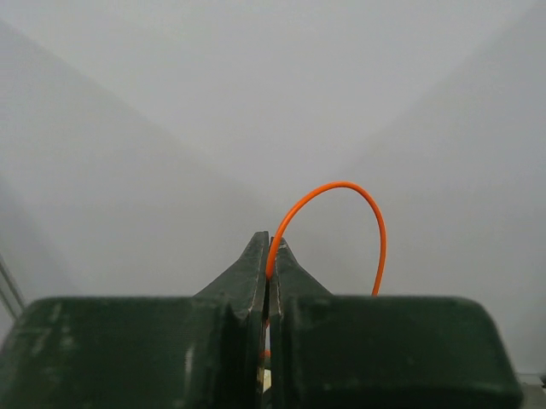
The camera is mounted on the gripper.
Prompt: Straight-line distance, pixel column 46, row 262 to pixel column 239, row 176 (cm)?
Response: Roughly 48.6 cm in a straight line.

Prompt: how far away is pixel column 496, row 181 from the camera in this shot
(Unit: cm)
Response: 53.2 cm, roughly.

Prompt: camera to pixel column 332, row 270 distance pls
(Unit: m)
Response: 0.643 m from the camera.

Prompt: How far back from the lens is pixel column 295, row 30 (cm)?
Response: 46.8 cm or so.

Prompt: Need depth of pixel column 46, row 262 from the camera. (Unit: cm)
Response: Roughly 71.3 cm from the viewpoint.

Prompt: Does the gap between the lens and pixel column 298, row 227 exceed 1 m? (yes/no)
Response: no

